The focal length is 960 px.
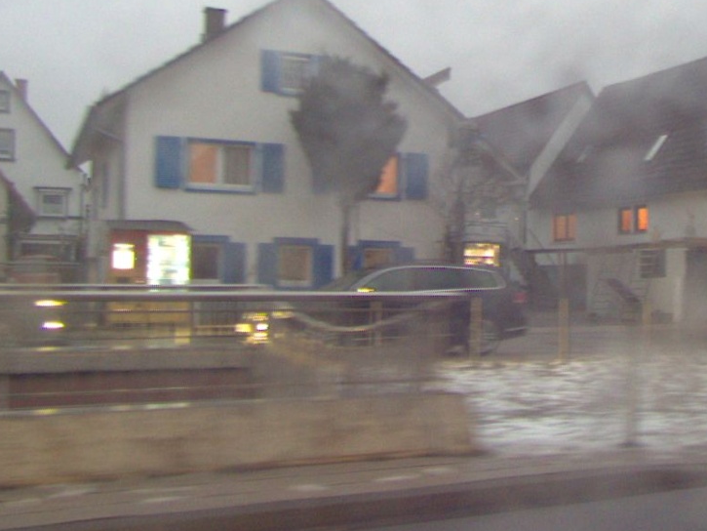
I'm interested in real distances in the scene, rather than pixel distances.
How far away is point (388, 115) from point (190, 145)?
15.9ft

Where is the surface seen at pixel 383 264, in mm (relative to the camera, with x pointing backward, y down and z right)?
(-24450, -33, 800)

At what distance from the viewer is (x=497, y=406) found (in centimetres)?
987

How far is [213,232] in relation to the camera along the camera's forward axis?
2306 cm

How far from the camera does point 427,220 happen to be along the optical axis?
24575 millimetres

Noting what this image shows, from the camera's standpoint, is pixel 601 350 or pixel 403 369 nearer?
pixel 403 369

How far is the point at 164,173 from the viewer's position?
22623 millimetres

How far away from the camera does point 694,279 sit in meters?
26.2

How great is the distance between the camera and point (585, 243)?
30.6 meters

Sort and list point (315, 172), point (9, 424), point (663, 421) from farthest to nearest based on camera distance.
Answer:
point (315, 172), point (9, 424), point (663, 421)

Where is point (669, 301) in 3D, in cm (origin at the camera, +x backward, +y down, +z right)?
(-2593, 95, 880)

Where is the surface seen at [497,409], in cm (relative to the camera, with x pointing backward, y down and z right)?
(-980, 143, 150)

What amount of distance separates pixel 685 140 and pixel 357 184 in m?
15.0

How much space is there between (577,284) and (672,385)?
25611 mm

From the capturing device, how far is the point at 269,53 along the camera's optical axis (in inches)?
920

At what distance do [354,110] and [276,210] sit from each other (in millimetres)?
3360

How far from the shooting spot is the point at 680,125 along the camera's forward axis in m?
32.7

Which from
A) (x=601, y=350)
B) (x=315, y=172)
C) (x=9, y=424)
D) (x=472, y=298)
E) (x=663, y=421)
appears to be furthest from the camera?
(x=315, y=172)

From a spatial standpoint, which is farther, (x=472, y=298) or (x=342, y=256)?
(x=342, y=256)

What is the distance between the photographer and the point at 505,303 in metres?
15.7

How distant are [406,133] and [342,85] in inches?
137

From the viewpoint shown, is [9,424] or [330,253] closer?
[9,424]

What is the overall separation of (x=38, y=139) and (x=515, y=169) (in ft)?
82.9
